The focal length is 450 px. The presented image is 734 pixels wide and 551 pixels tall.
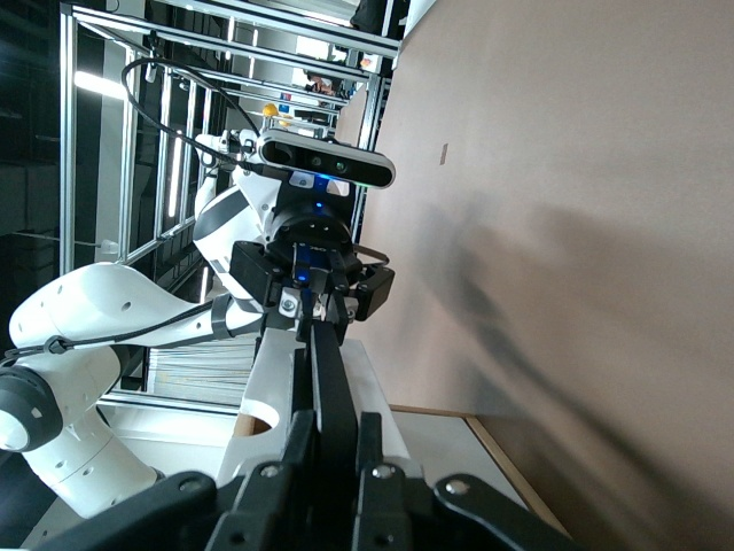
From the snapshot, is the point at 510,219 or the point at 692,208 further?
the point at 510,219

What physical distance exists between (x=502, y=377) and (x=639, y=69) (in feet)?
0.781

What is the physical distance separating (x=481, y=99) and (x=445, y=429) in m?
0.375

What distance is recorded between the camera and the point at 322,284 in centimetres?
27.4

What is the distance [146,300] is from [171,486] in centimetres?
44.9

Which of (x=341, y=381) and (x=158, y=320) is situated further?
(x=158, y=320)

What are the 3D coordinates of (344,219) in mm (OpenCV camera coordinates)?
(-19, -43, 331)

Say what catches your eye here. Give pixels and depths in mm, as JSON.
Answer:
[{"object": "bar", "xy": [328, 386], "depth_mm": 167}]

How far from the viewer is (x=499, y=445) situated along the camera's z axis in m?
0.357

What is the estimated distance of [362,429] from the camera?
14.4cm

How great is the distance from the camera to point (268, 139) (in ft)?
0.956

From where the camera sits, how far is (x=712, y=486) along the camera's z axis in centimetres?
18.2

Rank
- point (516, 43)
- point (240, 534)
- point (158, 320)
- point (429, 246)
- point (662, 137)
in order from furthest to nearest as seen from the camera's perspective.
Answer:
point (429, 246), point (158, 320), point (516, 43), point (662, 137), point (240, 534)

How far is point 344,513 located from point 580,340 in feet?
0.675

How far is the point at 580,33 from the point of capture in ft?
1.095

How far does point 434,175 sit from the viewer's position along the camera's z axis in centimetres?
66.4

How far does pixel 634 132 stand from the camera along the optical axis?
0.261 metres

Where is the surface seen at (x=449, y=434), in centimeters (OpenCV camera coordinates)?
(6.8, 13.4, 37.9)
